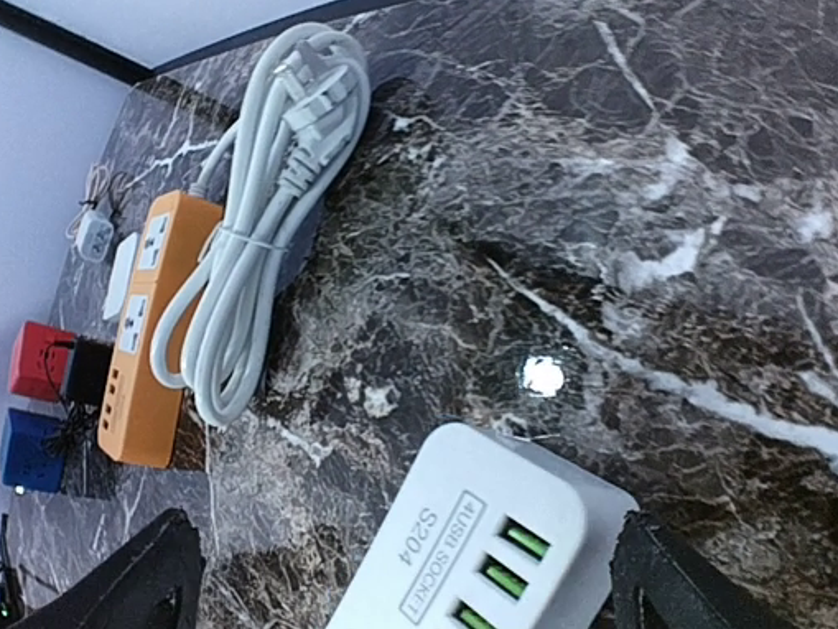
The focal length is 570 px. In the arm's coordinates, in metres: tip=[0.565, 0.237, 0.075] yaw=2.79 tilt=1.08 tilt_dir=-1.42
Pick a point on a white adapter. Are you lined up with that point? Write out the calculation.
White adapter: at (491, 555)
Where the gripper would land if lowered vertically: (484, 540)
Offset right in the image ≈ 0.002 m
Offset up in the image ≈ -0.003 m
Image right, in the arm's axes = (cos(yaw), sin(yaw)) = (cos(2.79), sin(2.79)) = (-0.939, 0.344)
Image up, in the arm's axes = (-sin(yaw), cos(yaw)) = (-0.344, -0.939)
Move = offset right · image right + offset up · image up = 0.002 · (-0.939, 0.344) + (-0.003) · (-0.344, -0.939) = (-0.001, 0.004) m
Target = tip + move = (0.565, 0.237) + (-0.001, 0.004) = (0.564, 0.241) m
Length of the move = √((-0.001)² + 0.004²) = 0.004 m
Lined up (within 0.02 m)? 0.004 < 0.02, so yes
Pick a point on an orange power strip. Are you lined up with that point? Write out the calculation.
Orange power strip: at (139, 415)
Where the gripper would land if lowered vertically: (484, 540)
Offset right in the image ≈ -0.226 m
Offset up in the image ≈ 0.048 m
Image right, in the arm's axes = (cos(yaw), sin(yaw)) = (cos(2.79), sin(2.79)) = (-0.939, 0.344)
Image up, in the arm's axes = (-sin(yaw), cos(yaw)) = (-0.344, -0.939)
Move = offset right · image right + offset up · image up = -0.226 · (-0.939, 0.344) + 0.048 · (-0.344, -0.939) = (0.196, -0.123) m
Target = tip + move = (0.565, 0.237) + (0.196, -0.123) = (0.761, 0.114) m
Length of the move = √(0.196² + (-0.123)²) = 0.231 m
Lined up (within 0.02 m)? 0.231 ≥ 0.02, so no
